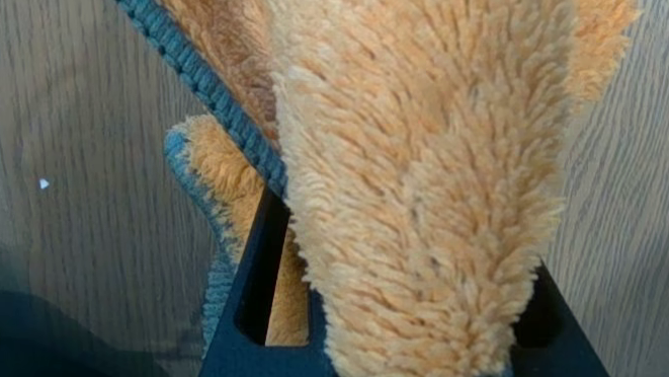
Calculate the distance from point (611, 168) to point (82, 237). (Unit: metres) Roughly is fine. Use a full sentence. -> Point (611, 168) and point (82, 237) are 0.39 m apart.
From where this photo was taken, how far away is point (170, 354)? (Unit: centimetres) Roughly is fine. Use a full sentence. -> Relative to the camera, point (170, 354) sits at a depth of 54 cm.
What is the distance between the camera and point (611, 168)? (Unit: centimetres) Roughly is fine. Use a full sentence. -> From the viewpoint of this photo, point (611, 168) is 45 cm away.
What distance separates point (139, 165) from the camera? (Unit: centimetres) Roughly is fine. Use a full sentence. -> In camera coordinates, point (139, 165) has a depth of 46 cm.
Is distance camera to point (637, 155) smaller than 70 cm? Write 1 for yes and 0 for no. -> 1
